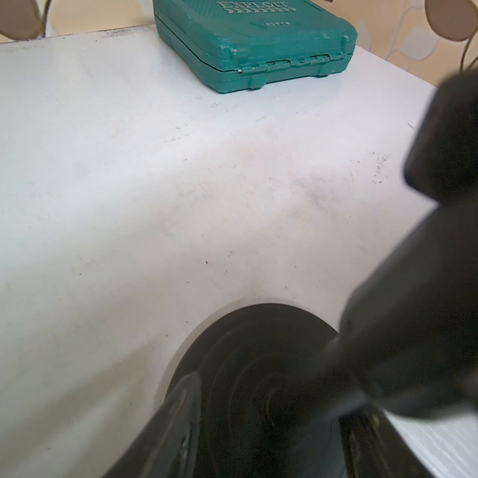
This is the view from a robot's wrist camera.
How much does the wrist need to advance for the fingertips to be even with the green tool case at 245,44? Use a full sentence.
The gripper's remaining advance to be level with the green tool case at 245,44 is 297 millimetres.
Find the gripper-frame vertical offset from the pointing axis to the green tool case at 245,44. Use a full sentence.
In the gripper frame, the vertical correction needed to align with the green tool case at 245,44 is 136 millimetres up.
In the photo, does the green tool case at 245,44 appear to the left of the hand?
yes
